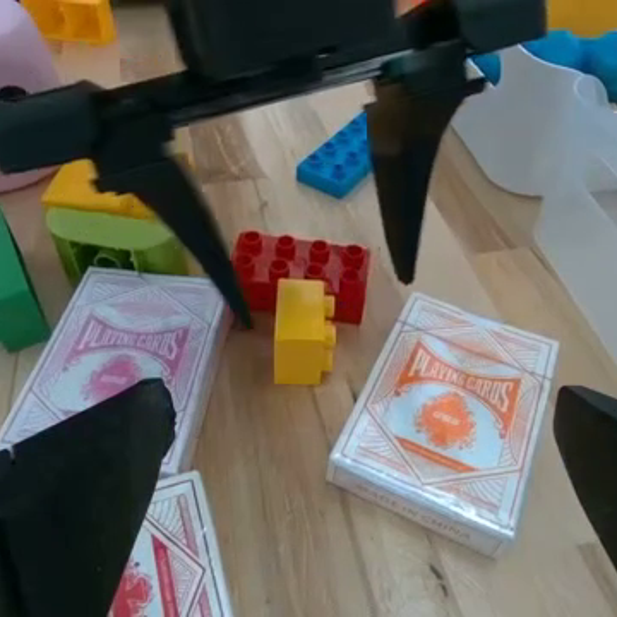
fingertip closer (the blue block at (336,165) or the small yellow block at (302,326)): The small yellow block
the red block at (271,257) distance to camera: 26 cm
forward distance from fingertips along the gripper's pointing direction to the green block at (5,307): 11 cm
the green block at (5,307) horizontal offset from tool tip: Left 13 cm
